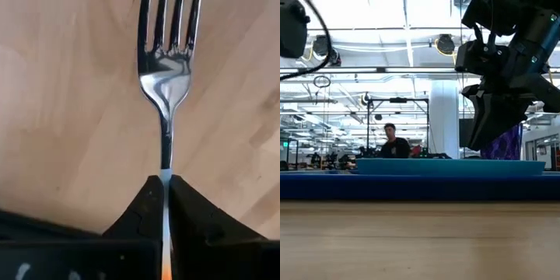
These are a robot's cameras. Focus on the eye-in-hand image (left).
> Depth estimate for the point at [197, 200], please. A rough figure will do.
The point at [197, 200] sits about 0.08 meters away.
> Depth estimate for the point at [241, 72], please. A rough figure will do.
The point at [241, 72] sits about 0.13 meters away.
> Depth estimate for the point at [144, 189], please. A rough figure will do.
The point at [144, 189] sits about 0.08 meters away.
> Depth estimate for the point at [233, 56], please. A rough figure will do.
The point at [233, 56] sits about 0.13 meters away.
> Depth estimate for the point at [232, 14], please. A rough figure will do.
The point at [232, 14] sits about 0.12 meters away.
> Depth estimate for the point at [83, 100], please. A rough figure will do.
The point at [83, 100] sits about 0.13 meters away.
